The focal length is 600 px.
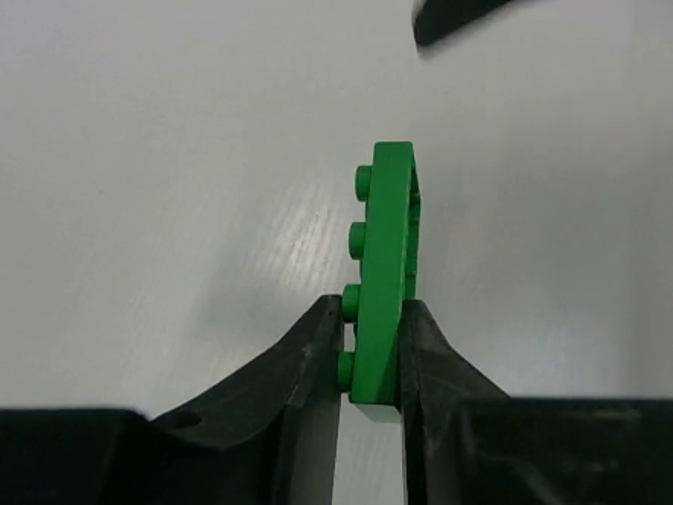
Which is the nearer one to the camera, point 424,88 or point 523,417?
point 523,417

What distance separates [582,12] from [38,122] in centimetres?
43.1

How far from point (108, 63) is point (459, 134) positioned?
238 millimetres

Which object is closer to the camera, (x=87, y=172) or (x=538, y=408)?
(x=538, y=408)

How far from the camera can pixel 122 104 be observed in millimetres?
384

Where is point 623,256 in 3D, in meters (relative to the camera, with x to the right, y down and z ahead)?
(0.200, 0.003, 0.397)

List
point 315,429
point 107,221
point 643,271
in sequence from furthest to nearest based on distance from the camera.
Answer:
point 643,271, point 107,221, point 315,429

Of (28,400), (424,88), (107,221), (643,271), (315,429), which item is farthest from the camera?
(424,88)

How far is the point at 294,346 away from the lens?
0.364 ft

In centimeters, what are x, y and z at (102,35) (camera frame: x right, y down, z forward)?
(-15.3, -14.3, 40.4)

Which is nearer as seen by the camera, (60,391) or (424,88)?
(60,391)

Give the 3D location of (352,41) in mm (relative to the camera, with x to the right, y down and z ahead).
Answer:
(12, -155, 437)

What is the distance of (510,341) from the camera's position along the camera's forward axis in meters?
0.357

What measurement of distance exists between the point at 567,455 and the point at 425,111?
16.11 inches

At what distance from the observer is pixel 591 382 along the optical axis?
354 mm

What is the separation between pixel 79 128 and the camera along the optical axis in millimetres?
372

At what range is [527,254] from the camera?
1.264 feet

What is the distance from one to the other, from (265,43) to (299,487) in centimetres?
39.0

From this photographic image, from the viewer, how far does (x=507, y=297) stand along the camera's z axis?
370mm

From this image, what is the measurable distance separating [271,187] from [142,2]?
0.554 ft

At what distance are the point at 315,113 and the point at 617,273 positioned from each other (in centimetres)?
23.3

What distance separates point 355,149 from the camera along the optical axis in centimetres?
39.8

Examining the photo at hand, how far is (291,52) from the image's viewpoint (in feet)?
1.389
